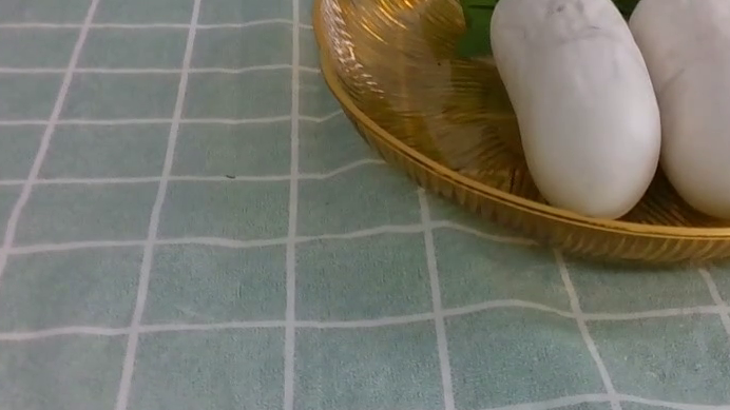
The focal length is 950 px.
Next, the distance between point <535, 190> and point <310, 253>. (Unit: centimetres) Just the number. 8.7
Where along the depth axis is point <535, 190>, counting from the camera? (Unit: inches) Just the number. 13.7
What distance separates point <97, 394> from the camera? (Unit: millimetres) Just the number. 278
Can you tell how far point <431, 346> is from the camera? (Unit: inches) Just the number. 11.5
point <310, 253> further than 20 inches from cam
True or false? False.
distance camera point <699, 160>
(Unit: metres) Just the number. 0.316
